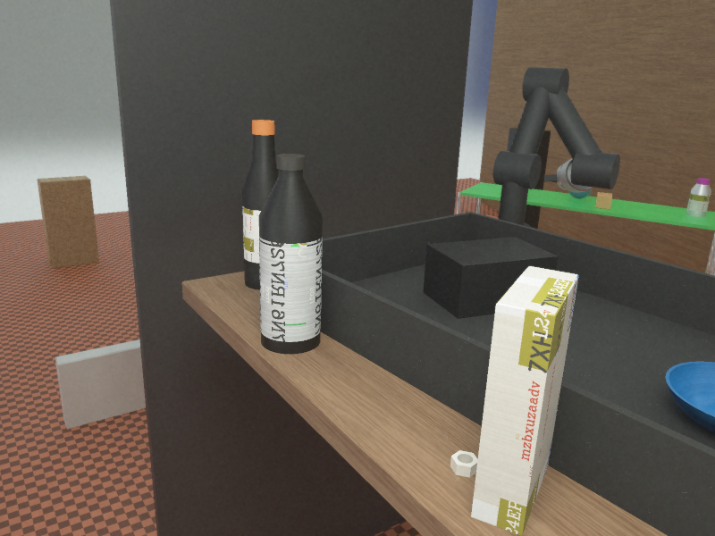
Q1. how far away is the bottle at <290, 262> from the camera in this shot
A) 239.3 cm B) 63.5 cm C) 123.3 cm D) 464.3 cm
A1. B

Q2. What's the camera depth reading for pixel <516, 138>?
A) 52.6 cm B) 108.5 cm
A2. B

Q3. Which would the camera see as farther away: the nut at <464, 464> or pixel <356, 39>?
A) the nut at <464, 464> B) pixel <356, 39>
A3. B

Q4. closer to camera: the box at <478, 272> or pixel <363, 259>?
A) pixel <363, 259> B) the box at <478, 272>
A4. B

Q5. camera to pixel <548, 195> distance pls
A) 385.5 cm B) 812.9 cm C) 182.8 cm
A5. C

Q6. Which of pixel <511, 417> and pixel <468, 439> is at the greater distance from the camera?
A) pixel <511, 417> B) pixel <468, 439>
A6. B

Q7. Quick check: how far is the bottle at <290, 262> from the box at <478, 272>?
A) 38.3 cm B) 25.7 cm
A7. B

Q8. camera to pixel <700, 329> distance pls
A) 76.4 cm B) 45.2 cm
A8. A

